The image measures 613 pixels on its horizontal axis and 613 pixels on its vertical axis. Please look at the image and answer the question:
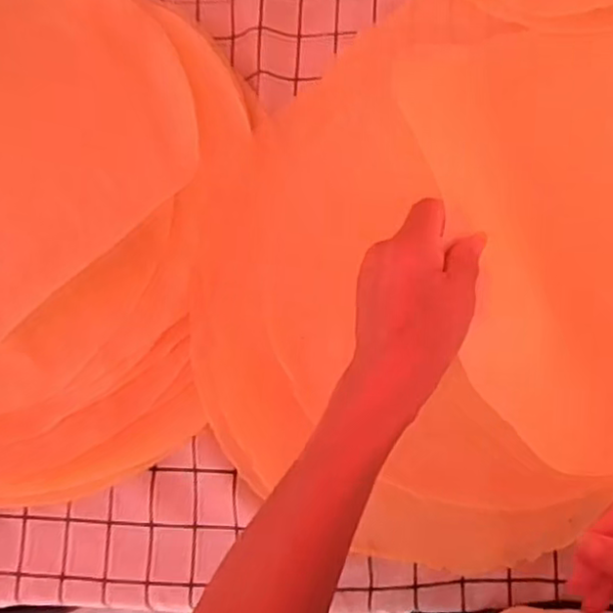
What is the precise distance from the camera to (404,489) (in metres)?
0.470

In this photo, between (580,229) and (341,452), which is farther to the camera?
(580,229)

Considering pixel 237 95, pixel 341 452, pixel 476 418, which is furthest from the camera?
pixel 237 95

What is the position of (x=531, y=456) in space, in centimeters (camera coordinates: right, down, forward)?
(16.2, 10.9, 44.3)

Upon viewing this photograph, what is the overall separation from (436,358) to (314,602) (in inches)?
5.86

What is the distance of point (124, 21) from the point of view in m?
0.623

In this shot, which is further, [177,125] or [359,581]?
[177,125]

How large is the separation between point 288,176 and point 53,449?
27.2 cm

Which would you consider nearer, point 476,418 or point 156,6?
point 476,418

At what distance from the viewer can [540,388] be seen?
454mm

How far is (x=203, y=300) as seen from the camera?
0.546 meters

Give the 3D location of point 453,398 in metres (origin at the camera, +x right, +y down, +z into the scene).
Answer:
(0.108, 0.068, 0.460)

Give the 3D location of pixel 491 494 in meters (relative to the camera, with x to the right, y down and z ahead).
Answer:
(0.135, 0.137, 0.453)

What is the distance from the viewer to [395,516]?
47.2 centimetres

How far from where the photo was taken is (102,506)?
0.557 meters

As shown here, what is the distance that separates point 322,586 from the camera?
363 millimetres

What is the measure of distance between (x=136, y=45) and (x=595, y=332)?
1.496 feet

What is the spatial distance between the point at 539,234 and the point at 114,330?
1.088 feet

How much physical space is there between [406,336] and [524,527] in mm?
209

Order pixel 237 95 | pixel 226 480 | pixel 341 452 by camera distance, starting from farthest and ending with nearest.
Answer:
pixel 237 95
pixel 226 480
pixel 341 452

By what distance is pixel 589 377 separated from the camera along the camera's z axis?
1.475 ft

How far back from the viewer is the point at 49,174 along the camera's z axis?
24.47 inches

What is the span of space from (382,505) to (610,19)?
42.9cm
